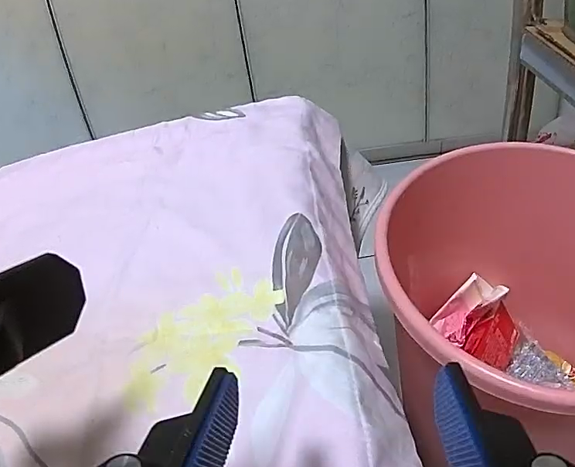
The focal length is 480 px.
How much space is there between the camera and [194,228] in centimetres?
32.2

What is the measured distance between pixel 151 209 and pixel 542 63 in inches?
17.23

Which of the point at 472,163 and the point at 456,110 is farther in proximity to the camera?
the point at 456,110

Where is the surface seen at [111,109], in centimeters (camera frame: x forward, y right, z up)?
(101.7, -40.5, 28.4)

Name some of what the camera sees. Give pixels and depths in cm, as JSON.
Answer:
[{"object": "smooth pink plastic bucket", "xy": [559, 207], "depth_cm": 32.5}, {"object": "floral-clothed bench", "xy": [180, 239], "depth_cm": 31.8}]

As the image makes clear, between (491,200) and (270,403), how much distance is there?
9.25 inches

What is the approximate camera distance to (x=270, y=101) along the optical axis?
42.4 centimetres

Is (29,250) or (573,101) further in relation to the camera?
(573,101)

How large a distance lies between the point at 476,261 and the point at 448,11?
2.467 ft

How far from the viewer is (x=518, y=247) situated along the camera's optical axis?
0.361 metres

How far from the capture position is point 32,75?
0.938 metres

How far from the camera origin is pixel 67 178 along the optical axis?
0.399m

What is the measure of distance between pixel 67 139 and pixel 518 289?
1.031 meters

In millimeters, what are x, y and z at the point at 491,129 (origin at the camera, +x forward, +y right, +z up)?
(1102, 508, 267)

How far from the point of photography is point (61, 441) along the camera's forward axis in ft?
0.688

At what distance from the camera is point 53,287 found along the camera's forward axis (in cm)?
9.4

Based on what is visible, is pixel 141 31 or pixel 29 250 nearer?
pixel 29 250

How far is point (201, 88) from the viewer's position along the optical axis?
1.004 metres
